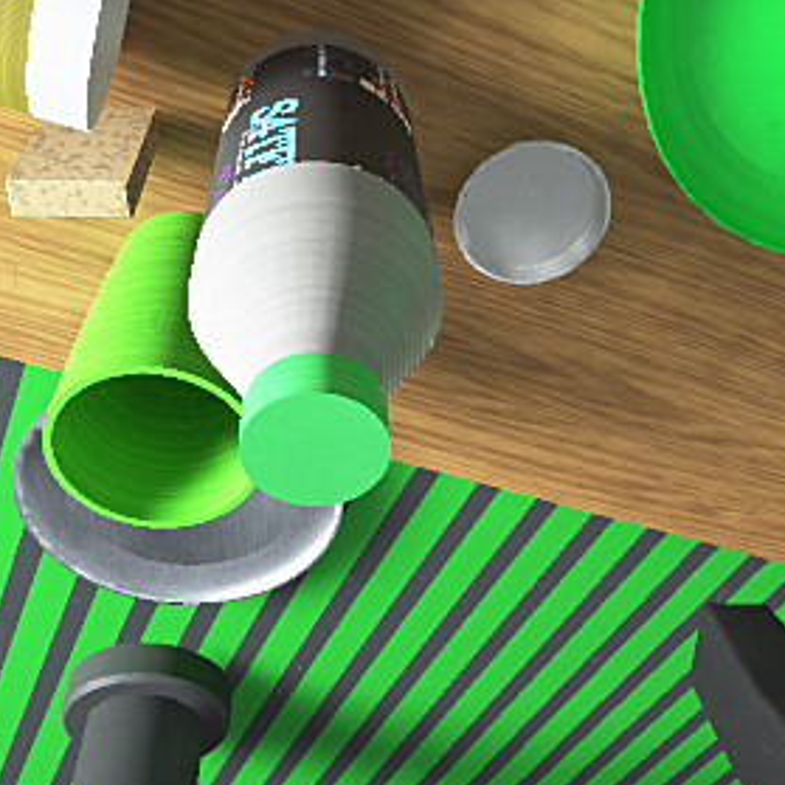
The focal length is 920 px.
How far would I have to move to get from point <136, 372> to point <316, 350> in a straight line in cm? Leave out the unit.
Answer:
8.4
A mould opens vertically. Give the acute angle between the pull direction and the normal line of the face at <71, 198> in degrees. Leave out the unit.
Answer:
1
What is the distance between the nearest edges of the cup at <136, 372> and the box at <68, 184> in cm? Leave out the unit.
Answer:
2.3
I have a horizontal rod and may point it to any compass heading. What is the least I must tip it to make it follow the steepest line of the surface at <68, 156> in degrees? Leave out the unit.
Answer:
90
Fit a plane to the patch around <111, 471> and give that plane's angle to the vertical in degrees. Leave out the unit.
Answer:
1
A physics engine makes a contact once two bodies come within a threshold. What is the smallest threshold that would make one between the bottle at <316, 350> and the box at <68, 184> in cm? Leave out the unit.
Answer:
2.4
